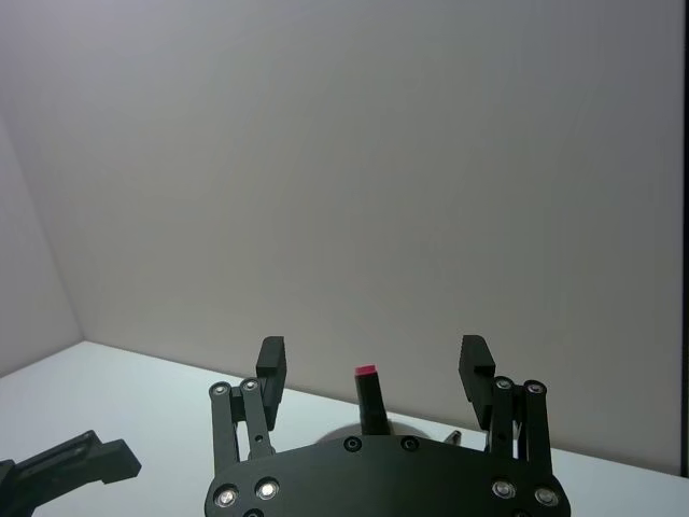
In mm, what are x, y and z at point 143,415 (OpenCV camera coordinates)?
(-265, 205, 548)

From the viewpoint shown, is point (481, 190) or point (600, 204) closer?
point (600, 204)

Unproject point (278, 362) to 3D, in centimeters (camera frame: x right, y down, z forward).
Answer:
(-2.4, 3.7, 15.2)

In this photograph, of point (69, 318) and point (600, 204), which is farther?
point (69, 318)

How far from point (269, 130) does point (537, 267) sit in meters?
0.290

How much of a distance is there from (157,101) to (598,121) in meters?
0.478

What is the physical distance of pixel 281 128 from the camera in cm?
43.0

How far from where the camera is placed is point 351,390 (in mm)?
497

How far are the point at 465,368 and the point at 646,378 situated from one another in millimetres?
246

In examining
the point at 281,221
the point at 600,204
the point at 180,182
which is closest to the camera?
the point at 600,204

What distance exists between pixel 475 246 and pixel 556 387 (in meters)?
0.139

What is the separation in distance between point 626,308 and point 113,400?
25.09 inches

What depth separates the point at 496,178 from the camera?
0.330m

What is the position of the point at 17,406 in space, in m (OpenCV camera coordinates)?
(-0.503, 0.226, 0.641)

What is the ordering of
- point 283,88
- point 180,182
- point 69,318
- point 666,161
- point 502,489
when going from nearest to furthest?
1. point 502,489
2. point 666,161
3. point 283,88
4. point 180,182
5. point 69,318

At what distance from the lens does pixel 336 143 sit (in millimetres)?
401

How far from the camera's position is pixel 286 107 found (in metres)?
0.417

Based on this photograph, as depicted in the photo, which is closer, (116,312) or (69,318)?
(116,312)

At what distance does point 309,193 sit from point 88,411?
1.474 feet

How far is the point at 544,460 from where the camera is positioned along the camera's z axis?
0.121 metres

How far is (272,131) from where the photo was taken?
43.7 cm

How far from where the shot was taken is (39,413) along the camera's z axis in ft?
2.000

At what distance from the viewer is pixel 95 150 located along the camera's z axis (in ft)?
2.062
